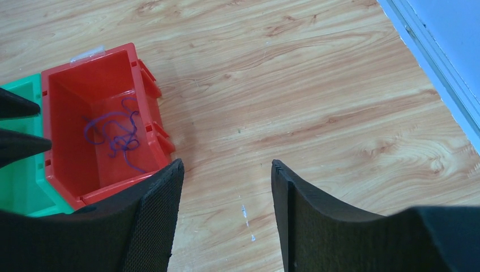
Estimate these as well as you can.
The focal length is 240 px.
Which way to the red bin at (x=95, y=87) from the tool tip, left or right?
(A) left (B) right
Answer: (A) left
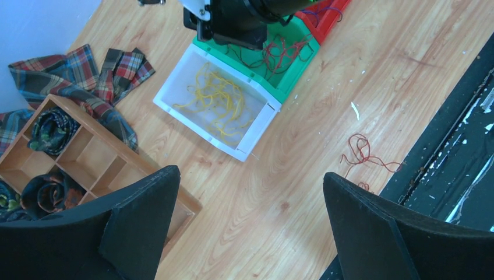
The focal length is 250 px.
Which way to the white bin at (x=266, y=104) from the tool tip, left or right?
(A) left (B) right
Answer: (B) right
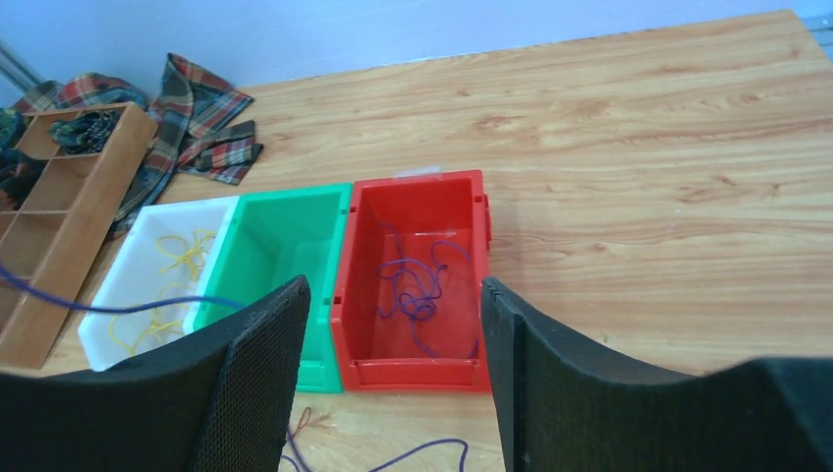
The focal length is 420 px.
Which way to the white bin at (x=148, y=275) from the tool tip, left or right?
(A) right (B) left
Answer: (B) left
